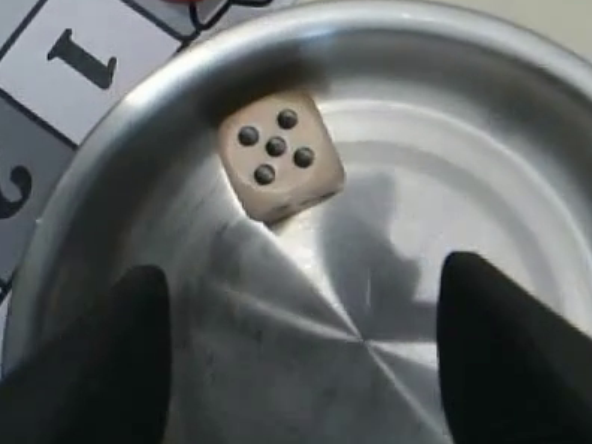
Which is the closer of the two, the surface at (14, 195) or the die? the die
